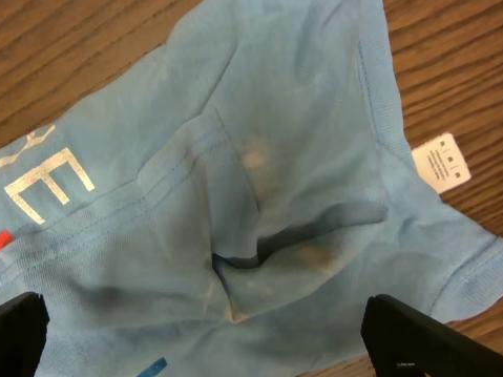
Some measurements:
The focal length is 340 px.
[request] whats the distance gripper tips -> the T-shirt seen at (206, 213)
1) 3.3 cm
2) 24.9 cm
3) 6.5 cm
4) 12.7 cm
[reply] 3
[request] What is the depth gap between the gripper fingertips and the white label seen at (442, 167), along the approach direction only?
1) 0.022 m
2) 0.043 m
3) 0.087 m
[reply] 3
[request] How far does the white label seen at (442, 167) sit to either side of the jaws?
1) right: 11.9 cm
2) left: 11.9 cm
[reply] 1
